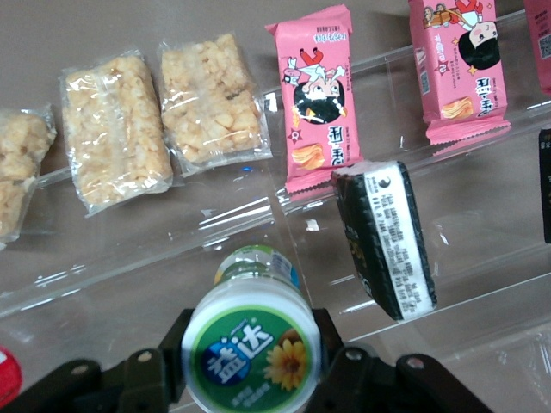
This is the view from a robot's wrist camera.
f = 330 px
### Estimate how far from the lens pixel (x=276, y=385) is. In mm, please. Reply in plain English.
Pixel (x=276, y=385) appears at a camera distance of 125 mm.

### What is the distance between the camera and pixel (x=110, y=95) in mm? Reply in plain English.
In this image, the depth of pixel (x=110, y=95) is roughly 244 mm.

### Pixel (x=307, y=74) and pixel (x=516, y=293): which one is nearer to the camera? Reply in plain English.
Comparing how far pixel (x=307, y=74) and pixel (x=516, y=293) are from the camera, the nearer is pixel (x=307, y=74).

